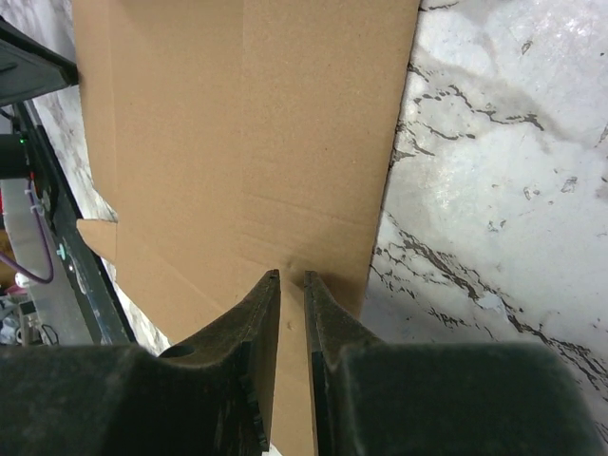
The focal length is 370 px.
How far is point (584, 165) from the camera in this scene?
8.9cm

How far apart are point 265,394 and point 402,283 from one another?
61 millimetres

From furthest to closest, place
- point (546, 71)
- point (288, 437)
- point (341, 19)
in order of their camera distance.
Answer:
point (288, 437), point (341, 19), point (546, 71)

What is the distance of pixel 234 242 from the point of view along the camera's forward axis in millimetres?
201

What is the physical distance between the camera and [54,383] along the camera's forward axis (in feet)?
0.102

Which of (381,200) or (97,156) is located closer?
(381,200)

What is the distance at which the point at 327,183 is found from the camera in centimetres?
14.6

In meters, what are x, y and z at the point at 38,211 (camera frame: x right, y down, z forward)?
(-0.424, -0.031, 0.582)

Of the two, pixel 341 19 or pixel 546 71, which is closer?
pixel 546 71

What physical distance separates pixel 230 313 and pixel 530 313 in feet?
0.273

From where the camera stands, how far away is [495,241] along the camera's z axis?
10.7 centimetres

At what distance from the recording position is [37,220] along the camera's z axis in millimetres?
594

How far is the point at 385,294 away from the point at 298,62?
0.096 m

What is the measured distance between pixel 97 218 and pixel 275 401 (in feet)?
0.942

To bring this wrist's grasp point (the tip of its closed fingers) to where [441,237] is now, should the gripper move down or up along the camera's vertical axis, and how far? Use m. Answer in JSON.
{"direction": "up", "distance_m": 0.017}

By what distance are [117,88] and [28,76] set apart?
84 millimetres

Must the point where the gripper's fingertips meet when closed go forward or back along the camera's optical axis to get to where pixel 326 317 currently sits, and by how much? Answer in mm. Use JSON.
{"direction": "back", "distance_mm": 55}

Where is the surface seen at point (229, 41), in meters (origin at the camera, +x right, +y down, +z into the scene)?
(-0.036, -0.089, 0.173)

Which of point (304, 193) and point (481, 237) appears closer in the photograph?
point (481, 237)

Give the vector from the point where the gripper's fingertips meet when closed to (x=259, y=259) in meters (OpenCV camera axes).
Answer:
(-0.018, -0.005, 0.039)

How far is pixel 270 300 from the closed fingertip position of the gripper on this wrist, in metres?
0.039

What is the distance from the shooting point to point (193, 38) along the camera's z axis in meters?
0.194

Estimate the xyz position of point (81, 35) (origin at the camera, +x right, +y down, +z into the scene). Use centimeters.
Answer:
(-18.9, -16.3, 30.8)

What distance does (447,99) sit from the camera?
0.356 feet

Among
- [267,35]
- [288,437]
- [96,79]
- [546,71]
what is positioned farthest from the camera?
[96,79]

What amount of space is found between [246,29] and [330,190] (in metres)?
0.083

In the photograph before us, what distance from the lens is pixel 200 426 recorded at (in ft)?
0.176
